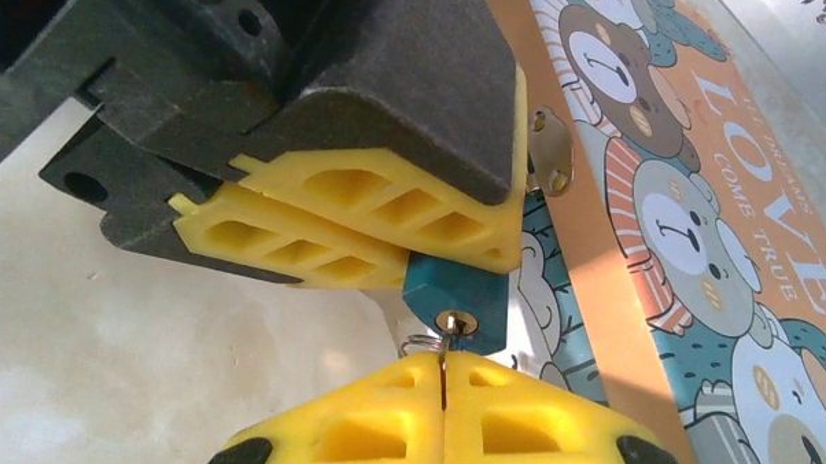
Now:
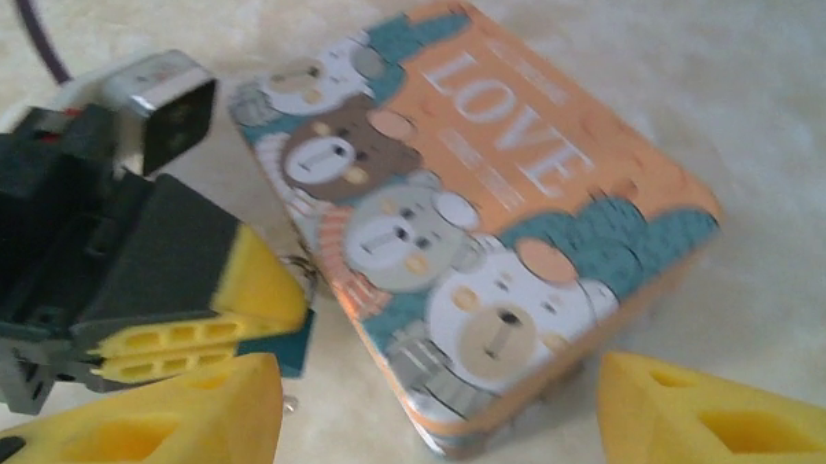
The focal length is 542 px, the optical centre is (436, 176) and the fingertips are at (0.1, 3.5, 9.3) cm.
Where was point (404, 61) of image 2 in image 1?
[673, 39]
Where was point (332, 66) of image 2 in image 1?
out of view
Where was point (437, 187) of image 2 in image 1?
[716, 210]
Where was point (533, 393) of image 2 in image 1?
out of view
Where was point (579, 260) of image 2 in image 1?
out of view
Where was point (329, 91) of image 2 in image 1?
[608, 0]
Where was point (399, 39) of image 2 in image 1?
[668, 14]
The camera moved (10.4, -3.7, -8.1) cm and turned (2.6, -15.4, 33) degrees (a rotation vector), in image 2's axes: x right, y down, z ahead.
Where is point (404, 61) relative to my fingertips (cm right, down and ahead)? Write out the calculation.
In image 1: (673, 39)
Lens distortion: small
With the camera's turn undone = (673, 39) rotated by (-2.6, 15.4, -33) degrees = (729, -118)
Disparity in x = 729 - 404 = 325 px
Pixels from centre = 729 - 436 = 293 px
Depth = (focal length * move right - pixels from centre * move ahead) / disparity = (542 * 10.4 - 293 * (-8.1)) / 325 = (5636.8 - (-2373.3)) / 325 = 8010.1 / 325 = 24.6 cm
Right of the camera = (x - centre x) * depth / focal length = (404 - 436) * 24.6 / 542 = -1.5 cm
Down from the camera = (y - centre y) * depth / focal length = (61 - 176) * 24.6 / 542 = -5.2 cm
Offset = (right, down, depth) - fingertips = (-1.5, -5.2, 24.6) - (0.1, 3.5, 9.3) = (-1.6, -8.7, 15.3) cm
Between the fingers? no
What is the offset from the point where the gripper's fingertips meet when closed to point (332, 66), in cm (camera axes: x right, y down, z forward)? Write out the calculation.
In image 1: out of view, so can't triangulate
Depth: about 24.8 cm
Right of the camera = (x - centre x) * depth / focal length = (332 - 436) * 24.8 / 542 = -4.8 cm
Down from the camera = (y - centre y) * depth / focal length = (66 - 176) * 24.8 / 542 = -5.0 cm
Offset = (right, down, depth) - fingertips = (-4.8, -5.0, 24.8) - (0.1, 3.5, 9.3) = (-4.9, -8.5, 15.5) cm
Between the fingers? no
